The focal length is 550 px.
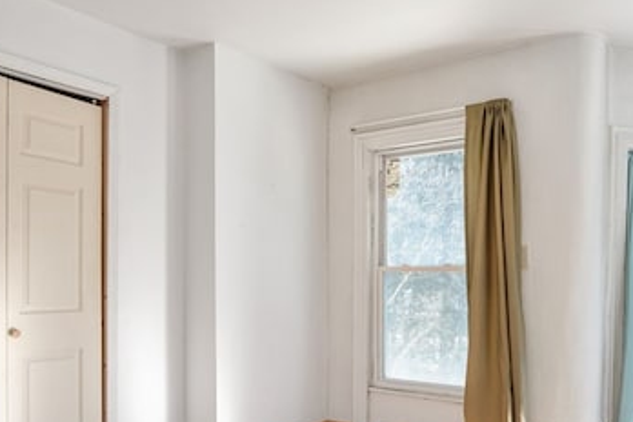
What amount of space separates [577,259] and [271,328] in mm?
2047

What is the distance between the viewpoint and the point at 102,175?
10.7ft

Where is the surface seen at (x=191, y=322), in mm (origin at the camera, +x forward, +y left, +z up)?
(3483, 768, -715)

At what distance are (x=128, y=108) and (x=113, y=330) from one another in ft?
4.18

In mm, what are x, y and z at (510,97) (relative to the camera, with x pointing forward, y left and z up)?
(3497, -1252, 719)

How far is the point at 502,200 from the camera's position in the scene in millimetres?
3355

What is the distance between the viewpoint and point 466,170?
3.55m

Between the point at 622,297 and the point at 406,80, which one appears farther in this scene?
the point at 406,80

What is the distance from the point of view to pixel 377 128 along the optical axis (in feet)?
13.5

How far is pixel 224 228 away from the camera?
137 inches

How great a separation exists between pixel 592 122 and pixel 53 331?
3.23 m

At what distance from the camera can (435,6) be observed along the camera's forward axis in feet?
9.69

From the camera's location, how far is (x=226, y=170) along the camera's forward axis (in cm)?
355

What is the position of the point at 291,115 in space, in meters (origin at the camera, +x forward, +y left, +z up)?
(4.09, 0.15, 0.67)

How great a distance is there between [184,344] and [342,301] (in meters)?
1.27

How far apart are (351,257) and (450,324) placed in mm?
919

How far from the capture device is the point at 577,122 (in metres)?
3.21

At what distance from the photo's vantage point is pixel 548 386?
3.14 metres

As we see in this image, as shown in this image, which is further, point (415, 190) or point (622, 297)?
point (415, 190)

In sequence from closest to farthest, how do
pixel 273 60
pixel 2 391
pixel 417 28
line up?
pixel 2 391, pixel 417 28, pixel 273 60

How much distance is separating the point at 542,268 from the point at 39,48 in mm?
3008

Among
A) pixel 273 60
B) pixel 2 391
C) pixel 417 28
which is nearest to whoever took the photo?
pixel 2 391

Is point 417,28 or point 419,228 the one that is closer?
point 417,28
